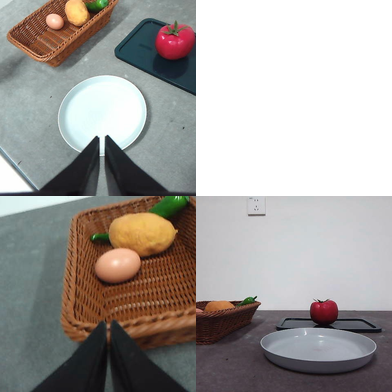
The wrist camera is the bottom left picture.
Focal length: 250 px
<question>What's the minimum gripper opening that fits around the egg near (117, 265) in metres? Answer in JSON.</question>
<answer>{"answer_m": 0.059}</answer>
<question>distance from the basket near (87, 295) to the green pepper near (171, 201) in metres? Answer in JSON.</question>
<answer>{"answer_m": 0.201}</answer>
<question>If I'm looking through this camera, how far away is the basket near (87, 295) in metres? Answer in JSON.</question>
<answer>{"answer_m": 0.279}</answer>
